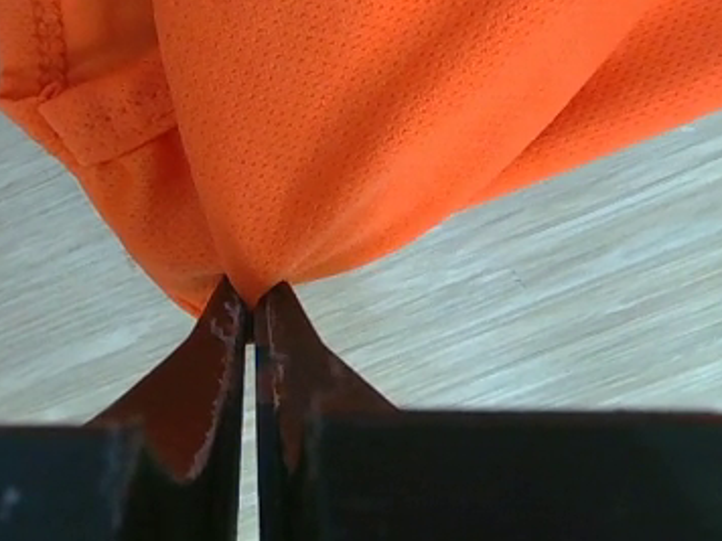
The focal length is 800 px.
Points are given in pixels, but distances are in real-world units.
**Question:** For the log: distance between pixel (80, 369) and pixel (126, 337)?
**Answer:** 1.4 centimetres.

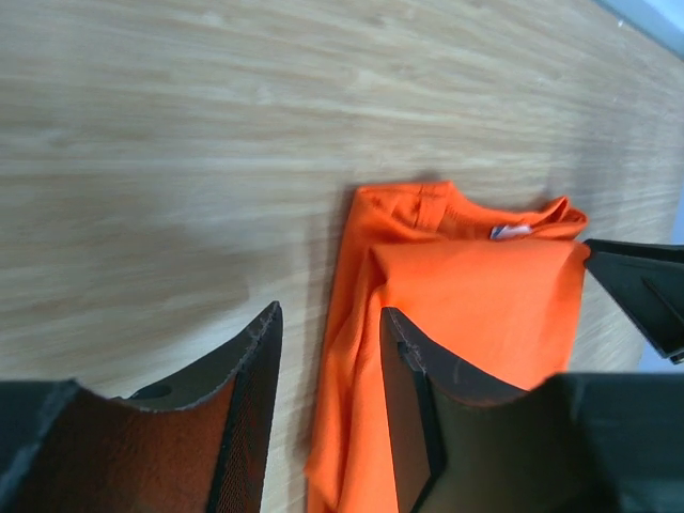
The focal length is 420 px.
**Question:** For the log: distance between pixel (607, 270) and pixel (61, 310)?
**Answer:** 31.7 centimetres.

